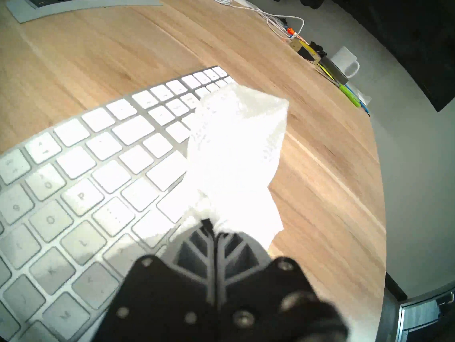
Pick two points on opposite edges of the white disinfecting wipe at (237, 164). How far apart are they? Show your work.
True span ≈ 6.2 cm
Opposite edges: (188, 162), (277, 167)
Span in pixels = √((277 − 188)² + (167 − 162)²) = 89 px
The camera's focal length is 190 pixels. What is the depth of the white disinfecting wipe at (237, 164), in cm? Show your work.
Depth = focal length × true span ÷ span in pixels = 190 × 6.2 ÷ 89 = 13.2 cm
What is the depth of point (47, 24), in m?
0.155
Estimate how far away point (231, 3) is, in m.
0.561
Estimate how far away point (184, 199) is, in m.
0.122
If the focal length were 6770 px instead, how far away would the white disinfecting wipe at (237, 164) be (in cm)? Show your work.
Depth = focal length × true span ÷ span in pixels = 6770 × 6.2 ÷ 89 = 471.6 cm
